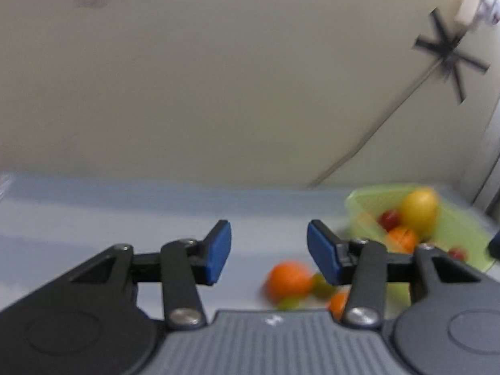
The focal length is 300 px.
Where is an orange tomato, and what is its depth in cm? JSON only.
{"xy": [290, 279], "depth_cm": 23.2}
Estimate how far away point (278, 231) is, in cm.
33.2
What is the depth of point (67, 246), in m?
0.22
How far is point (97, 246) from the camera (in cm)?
23.5
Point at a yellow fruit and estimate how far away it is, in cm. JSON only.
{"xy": [419, 208], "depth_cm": 34.4}
